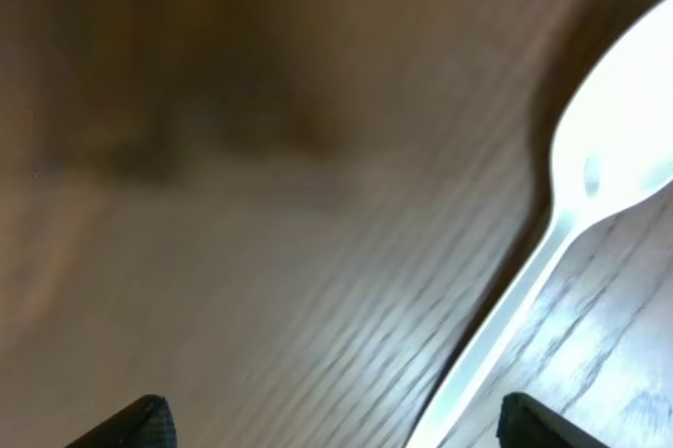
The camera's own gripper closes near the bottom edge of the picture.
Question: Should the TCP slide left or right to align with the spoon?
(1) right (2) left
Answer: (1) right

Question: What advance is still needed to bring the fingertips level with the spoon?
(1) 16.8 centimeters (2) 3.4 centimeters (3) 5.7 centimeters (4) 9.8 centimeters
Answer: (3) 5.7 centimeters

